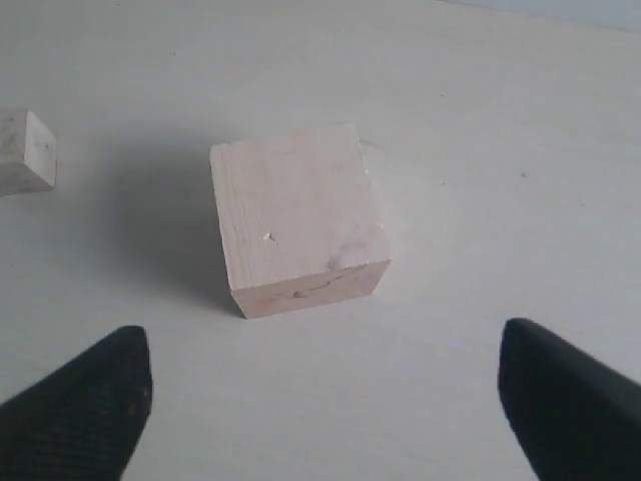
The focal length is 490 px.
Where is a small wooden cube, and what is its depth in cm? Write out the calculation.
Position in the image: (305, 245)
Edge pixels: (222, 234), (377, 208)
Apparent span = √((377 - 222)² + (234 - 208)²) = 157 px
Actual span ≈ 7.9 cm
Depth = focal length · actual span / apparent span = 490 · 7.9 / 157 = 24.7 cm
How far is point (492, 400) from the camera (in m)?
0.295
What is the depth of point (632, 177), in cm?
35.0
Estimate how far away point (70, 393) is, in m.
0.087
